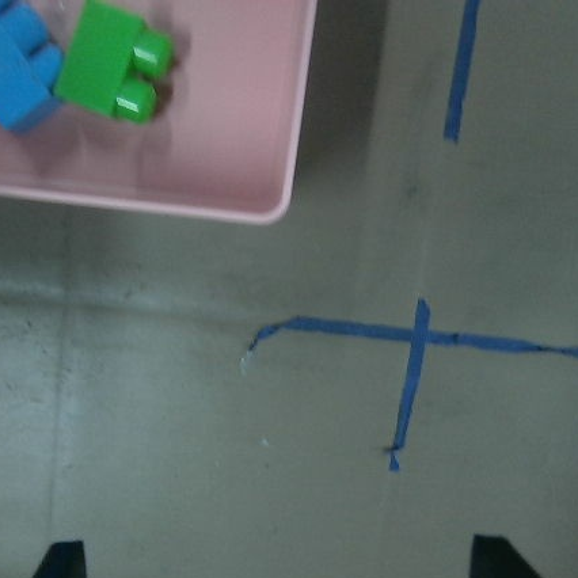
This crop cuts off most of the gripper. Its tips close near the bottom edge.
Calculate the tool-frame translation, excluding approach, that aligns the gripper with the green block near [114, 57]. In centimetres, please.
8.3 centimetres left, 19.7 centimetres up
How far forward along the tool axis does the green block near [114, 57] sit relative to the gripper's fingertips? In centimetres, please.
25.2 centimetres
